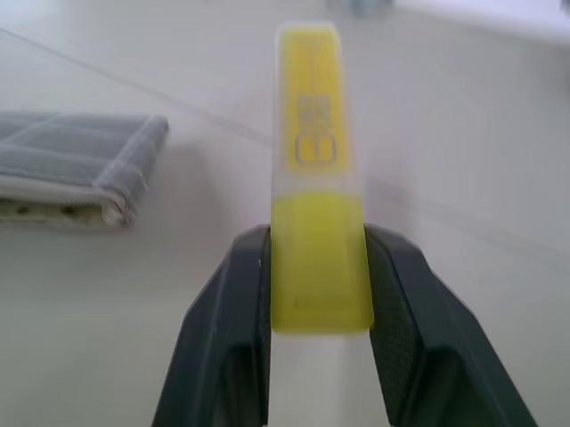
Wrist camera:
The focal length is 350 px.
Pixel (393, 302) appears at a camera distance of 6.7 cm.
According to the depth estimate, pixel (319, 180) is 9.7 cm from the camera.
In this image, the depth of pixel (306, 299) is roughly 8.0 cm.
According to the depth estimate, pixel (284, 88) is 11.6 cm from the camera.
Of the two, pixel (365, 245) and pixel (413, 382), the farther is pixel (365, 245).
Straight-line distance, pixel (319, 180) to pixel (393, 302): 4.1 cm.
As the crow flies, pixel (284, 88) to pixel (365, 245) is 6.1 cm.
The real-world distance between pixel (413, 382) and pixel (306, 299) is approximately 2.8 cm.
